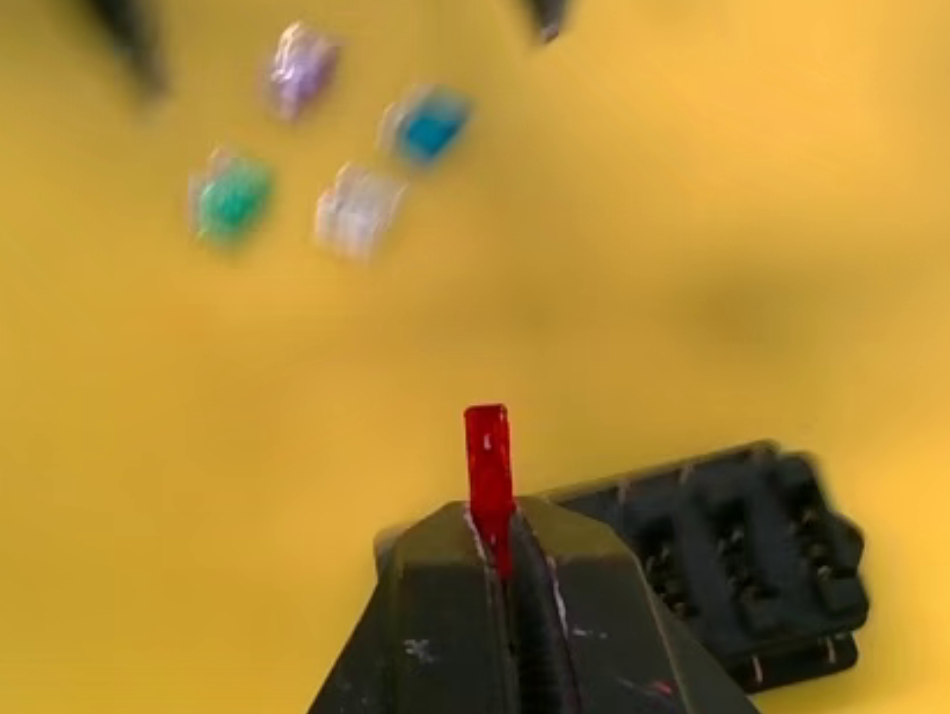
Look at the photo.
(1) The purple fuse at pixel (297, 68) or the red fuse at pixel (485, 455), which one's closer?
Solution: the red fuse
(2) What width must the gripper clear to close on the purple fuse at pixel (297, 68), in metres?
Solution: approx. 0.017 metres
